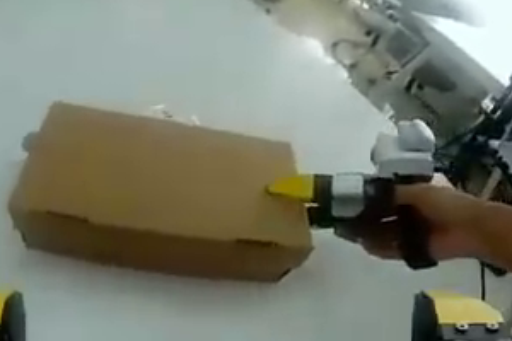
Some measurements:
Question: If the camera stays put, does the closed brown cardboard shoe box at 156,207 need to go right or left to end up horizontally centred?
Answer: right

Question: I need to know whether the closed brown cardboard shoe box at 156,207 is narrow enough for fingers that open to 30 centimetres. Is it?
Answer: Yes

